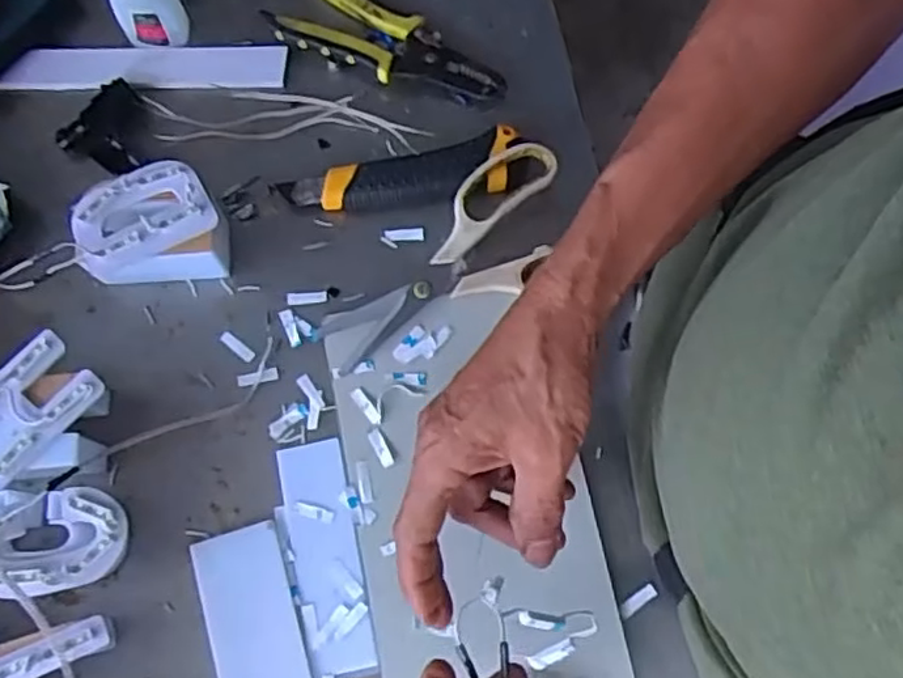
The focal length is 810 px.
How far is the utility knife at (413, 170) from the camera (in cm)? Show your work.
Opposite edges: (285, 200), (524, 140)
Physical size across the view: about 16.2 cm
Size in the image = sqrt((524 - 285)^2 + (200 - 140)^2) = 246 px
Depth = focal length * physical size / size in the image = 810 * 16.2 / 246 = 53.3 cm
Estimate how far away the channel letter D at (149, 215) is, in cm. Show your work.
Opposite edges: (70, 222), (228, 222)
Physical size across the view: about 10.0 cm
Size in the image = 228 - 70 = 158 px
Depth = focal length * physical size / size in the image = 810 * 10.0 / 158 = 51.3 cm
